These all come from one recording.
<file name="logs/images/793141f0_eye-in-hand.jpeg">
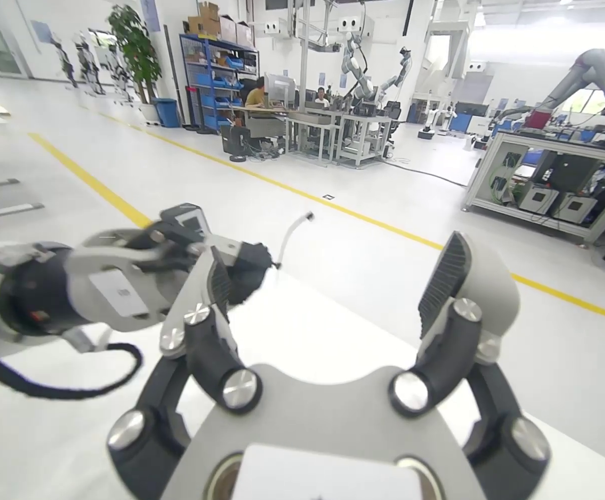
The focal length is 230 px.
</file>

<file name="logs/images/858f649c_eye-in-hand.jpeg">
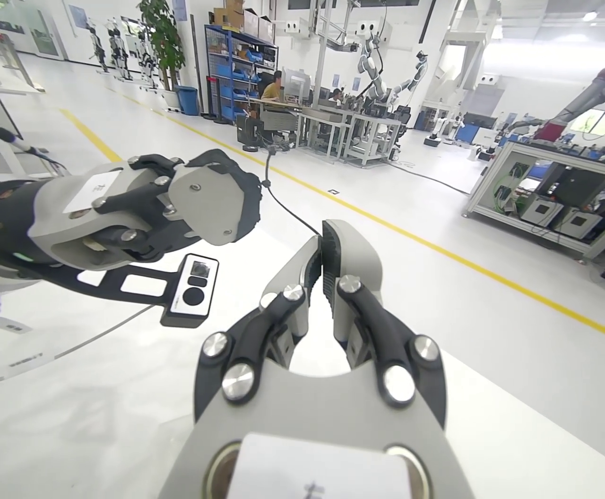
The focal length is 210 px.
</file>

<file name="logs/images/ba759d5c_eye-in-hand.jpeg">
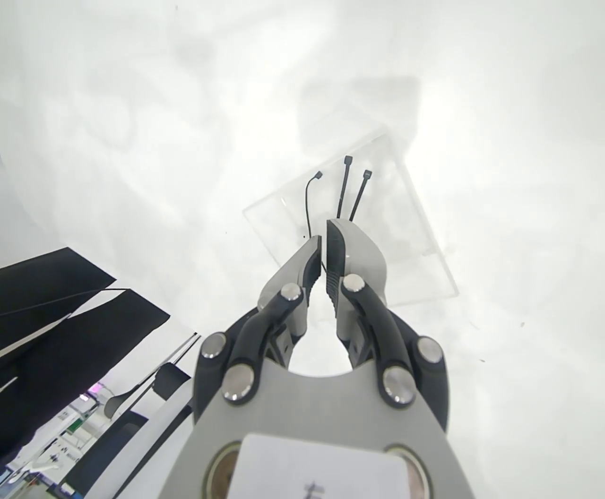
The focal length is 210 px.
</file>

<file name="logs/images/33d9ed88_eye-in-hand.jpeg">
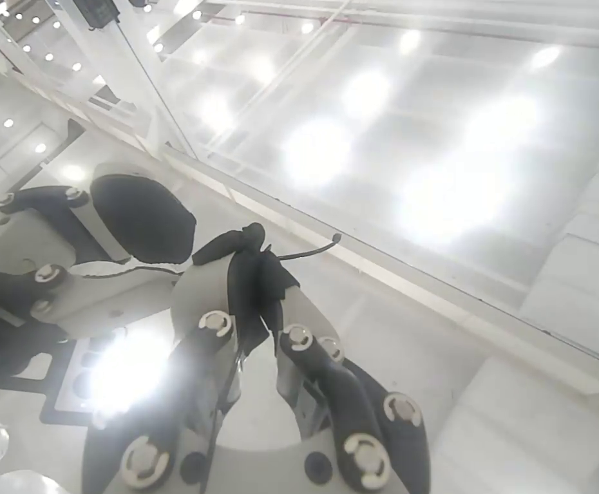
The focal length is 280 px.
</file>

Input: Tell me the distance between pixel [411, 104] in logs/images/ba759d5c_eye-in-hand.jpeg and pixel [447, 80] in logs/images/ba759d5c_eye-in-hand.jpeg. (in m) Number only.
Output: 0.02
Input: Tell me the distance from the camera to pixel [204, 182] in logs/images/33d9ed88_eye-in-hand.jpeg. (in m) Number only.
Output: 7.65
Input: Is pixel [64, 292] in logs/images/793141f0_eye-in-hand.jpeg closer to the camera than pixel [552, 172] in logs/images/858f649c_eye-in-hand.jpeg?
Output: yep
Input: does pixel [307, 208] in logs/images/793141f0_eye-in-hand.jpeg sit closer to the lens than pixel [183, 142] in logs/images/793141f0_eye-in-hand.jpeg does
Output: yep
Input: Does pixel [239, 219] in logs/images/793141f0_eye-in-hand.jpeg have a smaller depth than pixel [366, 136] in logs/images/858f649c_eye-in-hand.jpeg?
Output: yep
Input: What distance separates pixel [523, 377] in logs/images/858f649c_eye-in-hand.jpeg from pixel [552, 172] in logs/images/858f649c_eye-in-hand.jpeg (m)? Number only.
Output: 2.52
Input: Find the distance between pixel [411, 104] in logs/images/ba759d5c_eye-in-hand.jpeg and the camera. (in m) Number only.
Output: 0.11
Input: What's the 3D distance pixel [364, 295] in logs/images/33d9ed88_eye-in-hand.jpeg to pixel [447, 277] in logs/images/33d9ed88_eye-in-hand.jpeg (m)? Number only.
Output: 1.60
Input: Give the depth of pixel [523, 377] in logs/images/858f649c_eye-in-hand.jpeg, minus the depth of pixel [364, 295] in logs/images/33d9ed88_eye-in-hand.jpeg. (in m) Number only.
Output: -5.42
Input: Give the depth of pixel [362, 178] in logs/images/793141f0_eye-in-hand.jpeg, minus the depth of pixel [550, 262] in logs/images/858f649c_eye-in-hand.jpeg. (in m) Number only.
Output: 1.22
